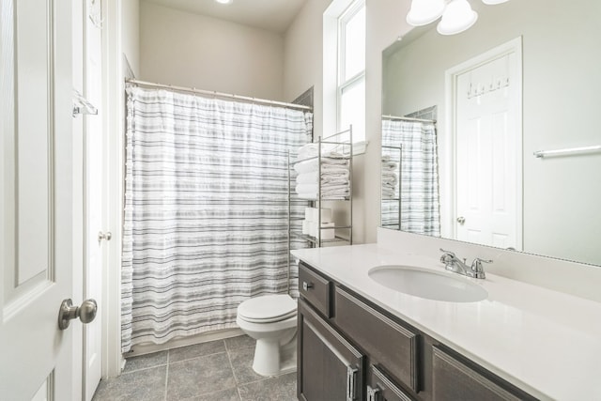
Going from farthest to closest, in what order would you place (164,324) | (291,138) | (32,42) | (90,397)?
(291,138), (164,324), (90,397), (32,42)

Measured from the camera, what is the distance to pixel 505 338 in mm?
595

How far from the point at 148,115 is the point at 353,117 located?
1.50m

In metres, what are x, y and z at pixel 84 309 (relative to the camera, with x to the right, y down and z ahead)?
(-0.48, 0.24, 0.61)

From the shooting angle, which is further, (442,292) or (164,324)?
(164,324)

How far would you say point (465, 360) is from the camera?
58 centimetres

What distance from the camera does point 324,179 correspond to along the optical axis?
5.90 ft

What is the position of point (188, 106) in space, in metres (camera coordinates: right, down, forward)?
(-0.85, -0.71, 2.06)

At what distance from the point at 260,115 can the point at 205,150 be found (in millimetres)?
551

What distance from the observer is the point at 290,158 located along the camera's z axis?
2432 millimetres

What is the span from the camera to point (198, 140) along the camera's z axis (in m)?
2.11

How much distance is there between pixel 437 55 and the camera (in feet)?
4.33

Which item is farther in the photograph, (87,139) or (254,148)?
(254,148)

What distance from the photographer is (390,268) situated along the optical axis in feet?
3.93

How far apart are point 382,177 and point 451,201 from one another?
446 millimetres

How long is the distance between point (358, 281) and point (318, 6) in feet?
7.51

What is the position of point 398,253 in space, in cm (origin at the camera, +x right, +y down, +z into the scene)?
(52, 28, 145)

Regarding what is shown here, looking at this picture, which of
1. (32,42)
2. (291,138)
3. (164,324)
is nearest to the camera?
(32,42)

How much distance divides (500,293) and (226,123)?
6.65 ft

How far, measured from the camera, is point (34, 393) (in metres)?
0.47

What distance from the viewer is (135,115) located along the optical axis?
191 centimetres

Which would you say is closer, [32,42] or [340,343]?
[32,42]

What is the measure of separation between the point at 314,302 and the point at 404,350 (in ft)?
1.82
